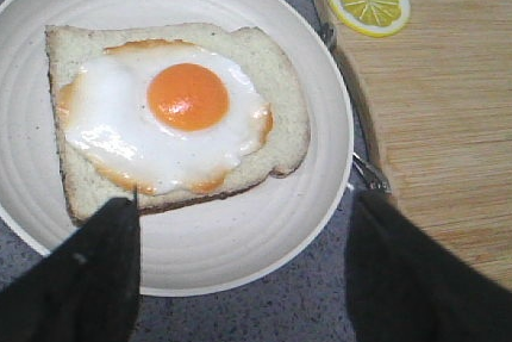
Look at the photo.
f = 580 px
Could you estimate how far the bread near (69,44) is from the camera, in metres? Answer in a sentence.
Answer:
Looking through the camera, the bread near (69,44) is about 0.303 metres away.
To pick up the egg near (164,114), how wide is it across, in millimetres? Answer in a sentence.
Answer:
A gripper closing on the egg near (164,114) needs an opening of about 87 millimetres.
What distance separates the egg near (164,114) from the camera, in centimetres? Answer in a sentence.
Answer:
The distance from the camera to the egg near (164,114) is 29.2 centimetres.
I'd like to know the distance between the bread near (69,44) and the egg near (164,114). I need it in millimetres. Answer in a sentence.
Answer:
From the bread near (69,44) to the egg near (164,114) it is 63 millimetres.
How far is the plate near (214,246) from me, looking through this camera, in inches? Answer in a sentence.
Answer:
Seen from the camera, the plate near (214,246) lies at a depth of 11.3 inches.
